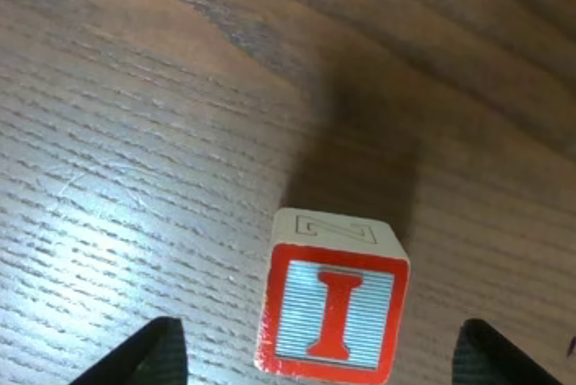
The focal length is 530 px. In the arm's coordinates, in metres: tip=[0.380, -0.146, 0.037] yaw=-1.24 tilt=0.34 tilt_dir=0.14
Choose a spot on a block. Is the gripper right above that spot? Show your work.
Block: pixel (337, 274)
Where the gripper would land: (305, 308)
Error right in the image ≈ 0.007 m
Error up in the image ≈ 0.007 m
Image right, in the arm's axes = (cos(yaw), sin(yaw)) = (cos(-1.24), sin(-1.24)) = (0.325, -0.946)
Image up, in the arm's axes = (-sin(yaw), cos(yaw)) = (0.946, 0.325)
Move = error right × image right + error up × image up = 0.007 × (0.325, -0.946) + 0.007 × (0.946, 0.325) = (0.009, -0.004) m
Target = tip + move = (0.380, -0.146) + (0.009, -0.004) = (0.389, -0.150) m
Length of the move = √(0.009² + (-0.004)²) = 0.010 m
Lined up (within 0.02 m)? 0.010 < 0.02, so yes
